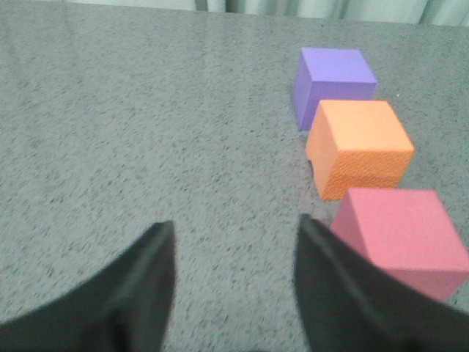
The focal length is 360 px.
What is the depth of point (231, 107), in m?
0.388
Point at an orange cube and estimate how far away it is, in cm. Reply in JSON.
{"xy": [359, 144], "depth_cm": 26.8}
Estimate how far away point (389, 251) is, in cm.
20.5
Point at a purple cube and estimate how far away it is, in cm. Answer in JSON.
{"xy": [330, 73], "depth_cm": 33.7}
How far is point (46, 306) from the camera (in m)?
0.071
